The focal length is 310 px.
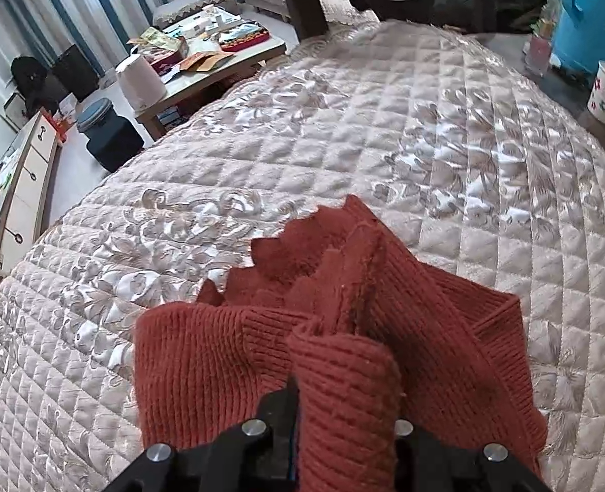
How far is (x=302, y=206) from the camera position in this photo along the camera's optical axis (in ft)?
0.783

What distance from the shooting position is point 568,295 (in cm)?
16.3

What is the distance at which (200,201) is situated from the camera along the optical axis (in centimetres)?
26.4

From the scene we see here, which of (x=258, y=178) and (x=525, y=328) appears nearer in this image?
(x=525, y=328)

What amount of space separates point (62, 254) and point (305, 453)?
0.356 meters

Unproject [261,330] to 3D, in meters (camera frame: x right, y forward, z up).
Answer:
(-0.020, 0.145, -0.040)

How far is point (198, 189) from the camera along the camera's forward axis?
0.272 metres

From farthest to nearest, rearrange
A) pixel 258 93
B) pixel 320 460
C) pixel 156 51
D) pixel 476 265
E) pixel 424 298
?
pixel 156 51, pixel 258 93, pixel 476 265, pixel 424 298, pixel 320 460

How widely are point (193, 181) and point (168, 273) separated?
92 millimetres

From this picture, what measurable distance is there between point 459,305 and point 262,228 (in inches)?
5.90

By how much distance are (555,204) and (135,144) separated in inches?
69.36

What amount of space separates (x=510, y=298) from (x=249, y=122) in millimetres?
281

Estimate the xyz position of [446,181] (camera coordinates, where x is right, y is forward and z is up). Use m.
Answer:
(0.113, 0.226, 0.054)

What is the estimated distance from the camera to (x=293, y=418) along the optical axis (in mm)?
84

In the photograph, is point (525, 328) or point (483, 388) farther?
point (525, 328)

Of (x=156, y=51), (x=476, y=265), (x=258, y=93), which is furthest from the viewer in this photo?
(x=156, y=51)

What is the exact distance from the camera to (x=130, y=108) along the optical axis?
1.948 meters

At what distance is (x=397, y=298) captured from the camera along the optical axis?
0.510ft

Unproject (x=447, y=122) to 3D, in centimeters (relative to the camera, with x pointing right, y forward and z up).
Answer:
(13.4, 25.8, 12.2)

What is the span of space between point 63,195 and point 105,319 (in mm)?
2053

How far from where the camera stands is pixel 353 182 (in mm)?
241

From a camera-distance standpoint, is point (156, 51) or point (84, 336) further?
point (156, 51)

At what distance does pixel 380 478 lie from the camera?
0.193 ft
